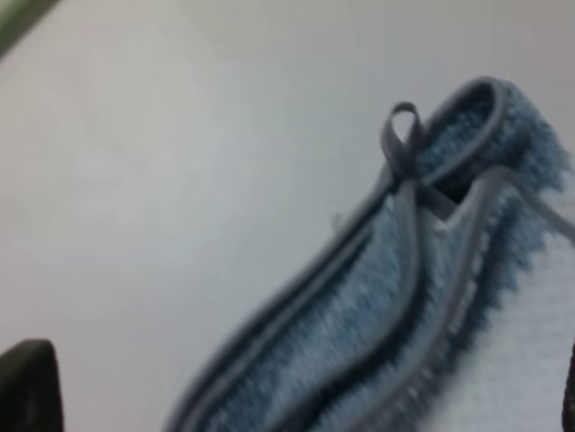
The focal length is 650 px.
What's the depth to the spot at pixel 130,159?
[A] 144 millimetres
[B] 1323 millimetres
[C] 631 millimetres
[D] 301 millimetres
D
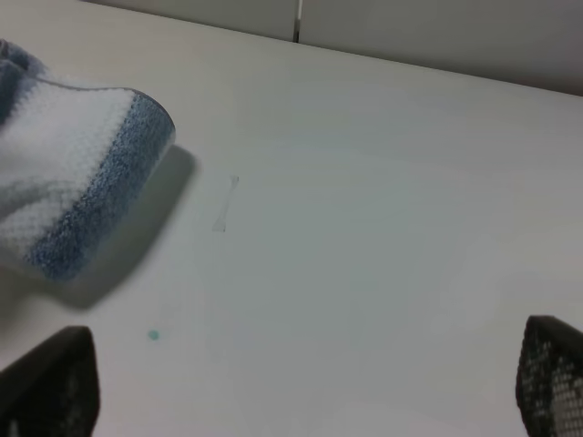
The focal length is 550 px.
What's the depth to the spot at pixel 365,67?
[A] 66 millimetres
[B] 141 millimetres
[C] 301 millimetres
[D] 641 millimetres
D
